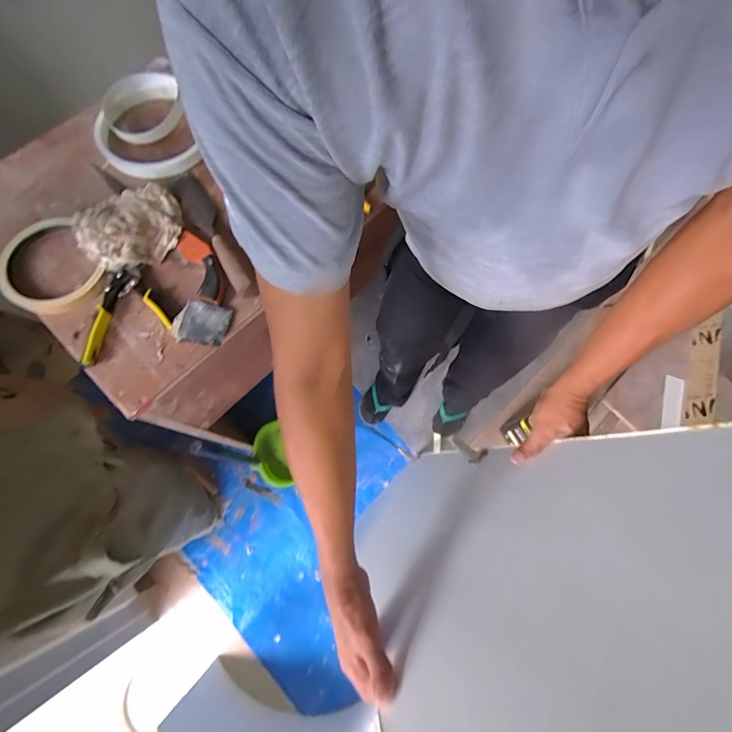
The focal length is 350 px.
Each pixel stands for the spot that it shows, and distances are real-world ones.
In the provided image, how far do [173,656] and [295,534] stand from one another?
0.520 metres

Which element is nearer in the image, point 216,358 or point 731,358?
point 216,358

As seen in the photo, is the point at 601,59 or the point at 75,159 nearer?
the point at 601,59

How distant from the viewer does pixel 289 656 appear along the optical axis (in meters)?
1.119

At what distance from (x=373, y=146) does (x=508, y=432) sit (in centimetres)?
123.7

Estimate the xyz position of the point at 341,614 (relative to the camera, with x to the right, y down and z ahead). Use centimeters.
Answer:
(-2.7, 27.3, 38.9)

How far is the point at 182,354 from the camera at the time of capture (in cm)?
60.2

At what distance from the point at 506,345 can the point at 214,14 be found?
4.376 ft

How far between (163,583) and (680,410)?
6.202 ft

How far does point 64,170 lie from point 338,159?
32.80 inches

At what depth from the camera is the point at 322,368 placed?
1.129 feet

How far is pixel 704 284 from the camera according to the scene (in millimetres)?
350

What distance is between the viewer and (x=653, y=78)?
6.27 inches

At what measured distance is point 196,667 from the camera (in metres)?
1.131

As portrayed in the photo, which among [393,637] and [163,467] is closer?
[393,637]

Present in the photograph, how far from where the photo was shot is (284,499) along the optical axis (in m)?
1.259

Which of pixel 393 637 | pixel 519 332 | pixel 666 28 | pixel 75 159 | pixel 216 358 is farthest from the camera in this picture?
pixel 519 332

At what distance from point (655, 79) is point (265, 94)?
18.1 centimetres

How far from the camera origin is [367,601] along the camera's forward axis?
0.398 meters

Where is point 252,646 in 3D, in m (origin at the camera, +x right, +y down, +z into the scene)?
(-0.362, 0.893, 1.127)

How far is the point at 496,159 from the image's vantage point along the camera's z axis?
21.7cm

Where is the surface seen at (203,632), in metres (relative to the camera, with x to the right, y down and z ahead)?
(-0.551, 0.904, 1.198)

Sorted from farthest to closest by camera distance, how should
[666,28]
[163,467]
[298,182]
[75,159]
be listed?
[163,467] > [75,159] > [298,182] > [666,28]
